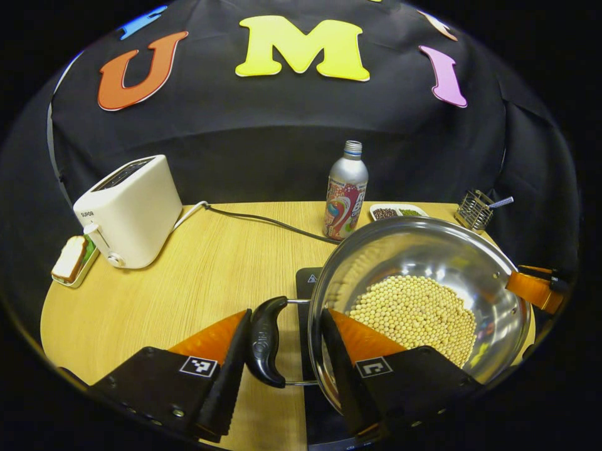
From the viewpoint of this photo, point (357, 307) is 19 cm away.
Subtracting the depth of point (448, 318) from that of point (222, 214) gives 26 cm.
The z-distance from the camera to point (365, 102) is 41 cm.
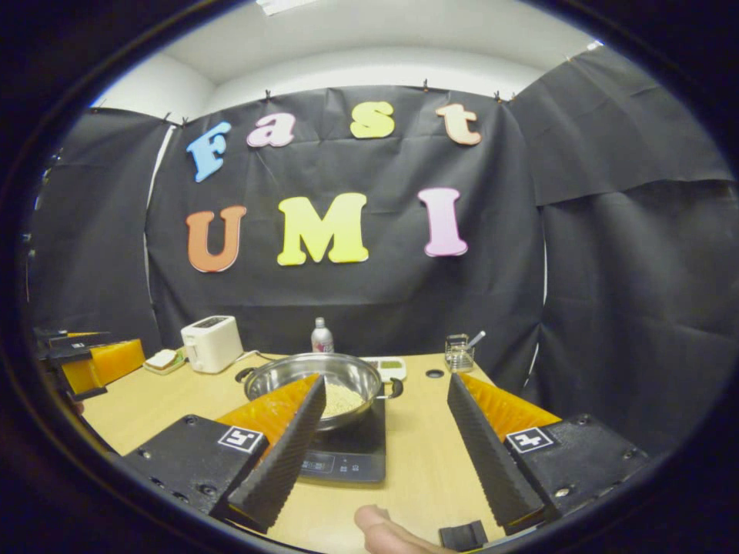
From the viewpoint of this photo, point (196, 374) is 62 cm away.
The z-distance from the camera to point (489, 215) is 89 cm.
